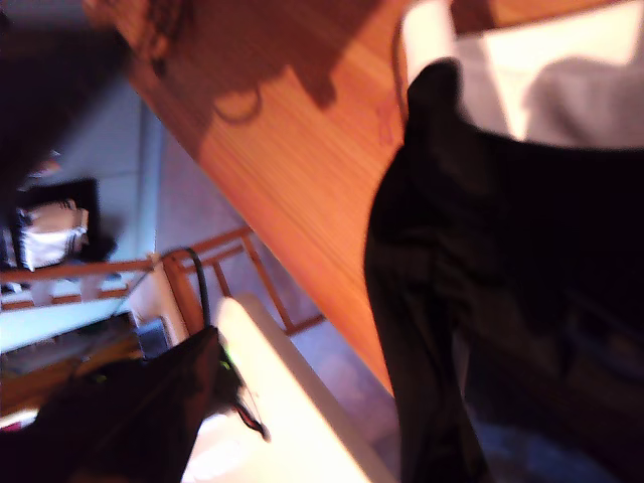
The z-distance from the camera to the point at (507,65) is 0.203 metres.
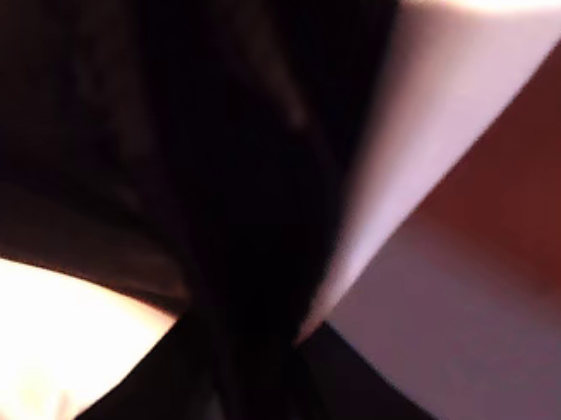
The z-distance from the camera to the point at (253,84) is 0.158 metres.
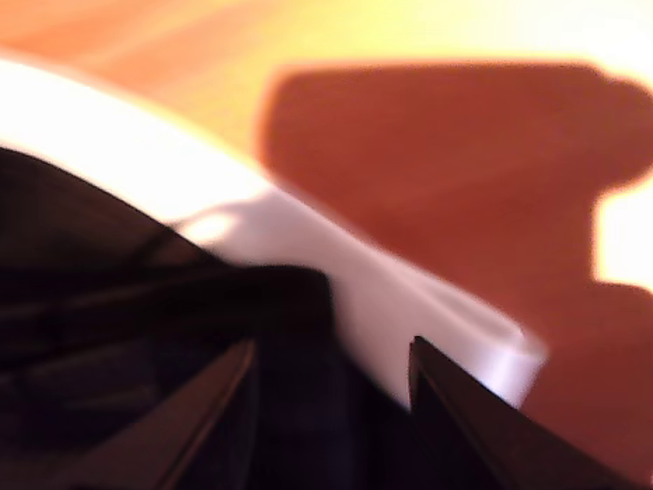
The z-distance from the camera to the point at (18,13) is 0.193 metres.
